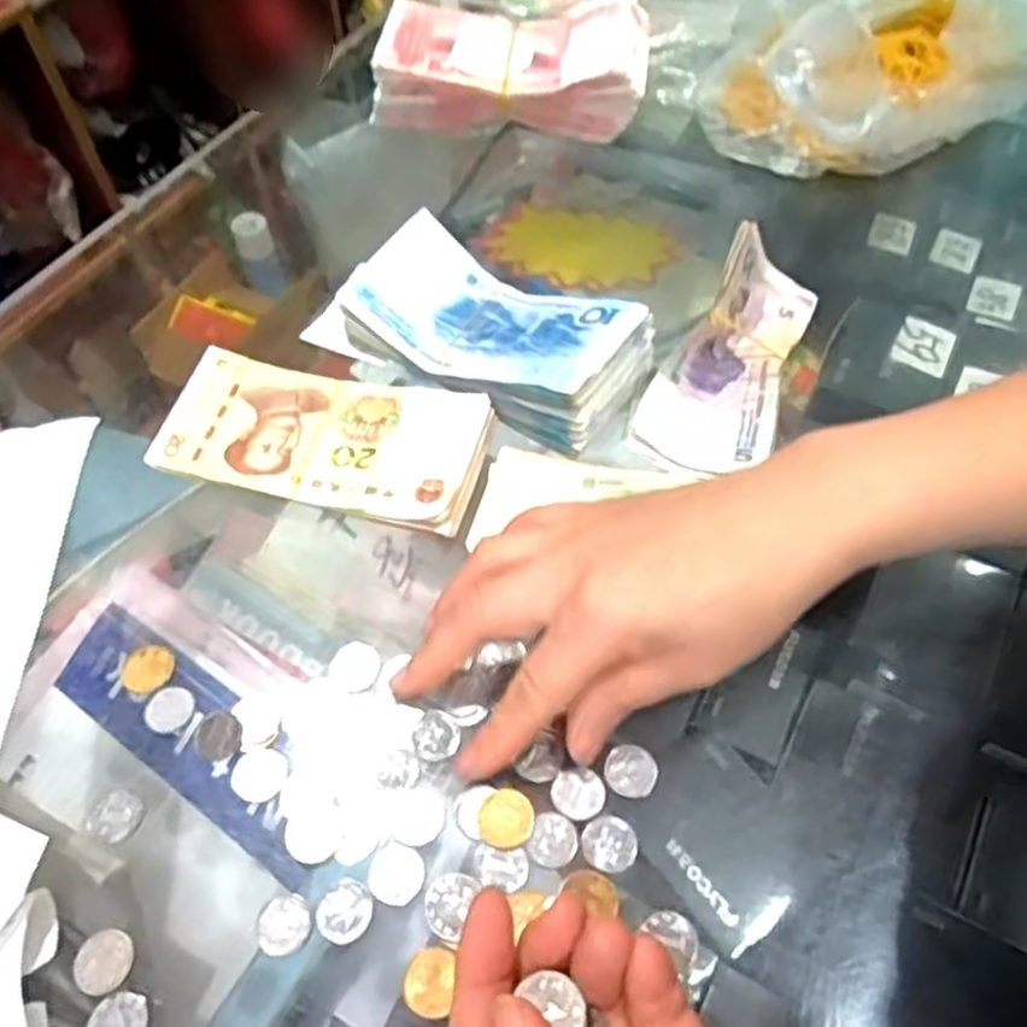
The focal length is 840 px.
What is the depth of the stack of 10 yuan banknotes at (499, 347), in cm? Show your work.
Edges: (354, 267), (635, 391)
Real span ≈ 14.9 cm
Span in the image = √((635 - 354)² + (391 - 267)²) = 307 px
Depth = focal length · real span / span in the image = 840 · 14.9 / 307 = 40.8 cm
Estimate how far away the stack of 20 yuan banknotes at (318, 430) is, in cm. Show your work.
Edges: (171, 407), (480, 472)
Real span ≈ 14.5 cm
Span in the image = √((480 - 171)² + (472 - 407)²) = 316 px
Depth = focal length · real span / span in the image = 840 · 14.5 / 316 = 38.5 cm
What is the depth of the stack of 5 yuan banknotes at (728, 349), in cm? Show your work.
Edges: (754, 221), (630, 440)
Real span ≈ 11.9 cm
Span in the image = √((754 - 630)² + (440 - 221)²) = 252 px
Depth = focal length · real span / span in the image = 840 · 11.9 / 252 = 39.7 cm
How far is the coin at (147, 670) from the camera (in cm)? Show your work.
Edges: (121, 670), (174, 670)
Real span ≈ 2.1 cm
Span in the image = 174 - 121 = 53 px
Depth = focal length · real span / span in the image = 840 · 2.1 / 53 = 33.3 cm
